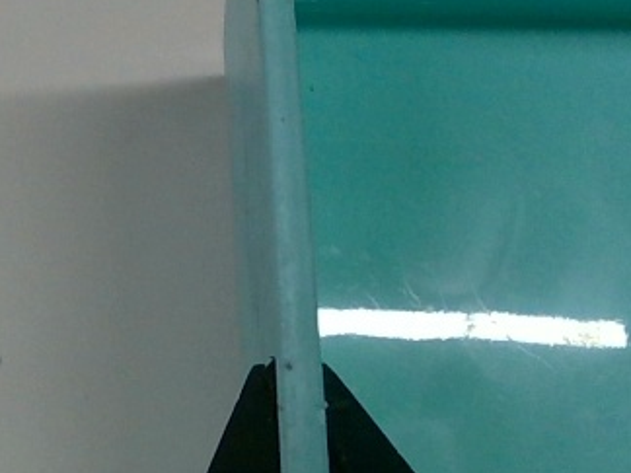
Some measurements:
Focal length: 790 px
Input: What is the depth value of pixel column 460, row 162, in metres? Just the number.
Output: 0.189
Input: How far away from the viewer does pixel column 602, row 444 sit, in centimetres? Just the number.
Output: 18.1
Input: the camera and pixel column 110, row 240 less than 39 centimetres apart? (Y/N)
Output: Y.
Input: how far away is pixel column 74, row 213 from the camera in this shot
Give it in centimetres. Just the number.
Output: 19.1
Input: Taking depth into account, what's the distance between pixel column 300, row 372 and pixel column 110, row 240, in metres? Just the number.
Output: 0.124
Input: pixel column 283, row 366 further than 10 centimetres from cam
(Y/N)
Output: N.
